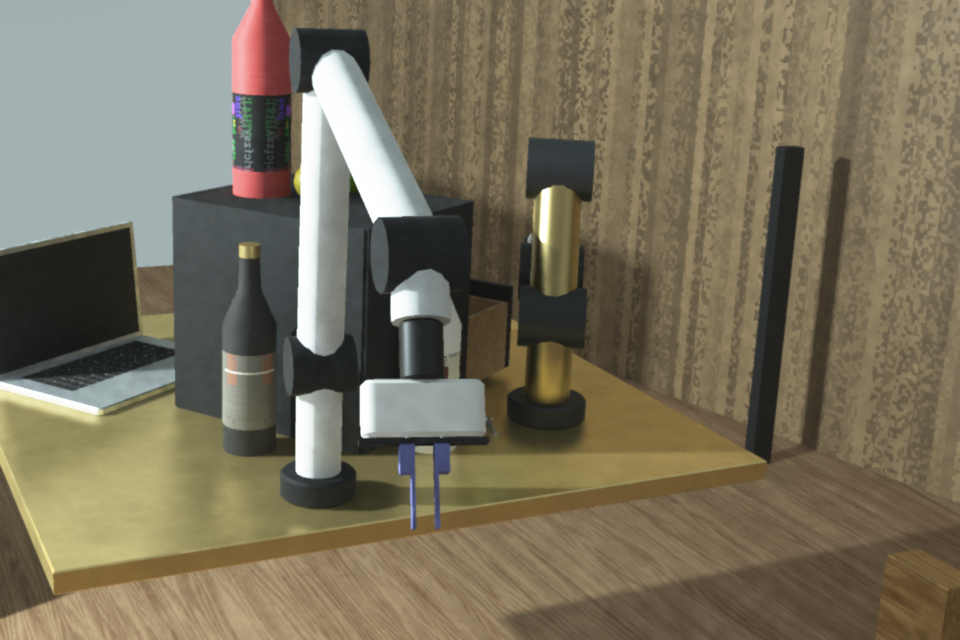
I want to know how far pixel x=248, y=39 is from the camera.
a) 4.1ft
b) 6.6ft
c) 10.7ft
b
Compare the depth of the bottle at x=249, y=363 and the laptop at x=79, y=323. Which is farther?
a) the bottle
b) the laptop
b
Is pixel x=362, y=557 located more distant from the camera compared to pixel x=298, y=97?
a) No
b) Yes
a
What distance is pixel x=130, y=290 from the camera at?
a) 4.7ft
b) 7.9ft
b
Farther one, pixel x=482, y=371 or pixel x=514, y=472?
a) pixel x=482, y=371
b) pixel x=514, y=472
a
